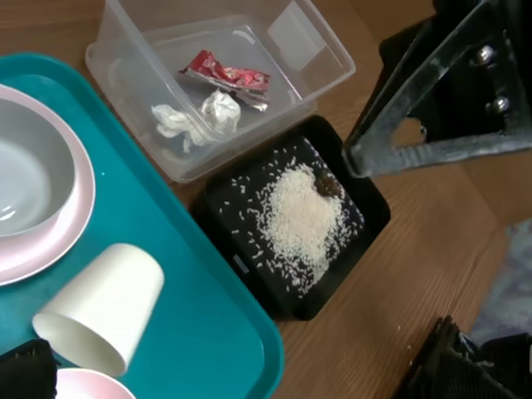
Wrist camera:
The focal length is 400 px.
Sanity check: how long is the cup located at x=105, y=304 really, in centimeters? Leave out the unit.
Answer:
9.7
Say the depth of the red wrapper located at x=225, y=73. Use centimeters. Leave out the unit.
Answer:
50.3
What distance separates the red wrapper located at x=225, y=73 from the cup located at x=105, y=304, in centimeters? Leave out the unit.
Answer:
34.2
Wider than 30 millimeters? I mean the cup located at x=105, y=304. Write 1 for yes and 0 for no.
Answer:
1
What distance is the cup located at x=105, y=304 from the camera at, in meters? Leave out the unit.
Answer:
0.275
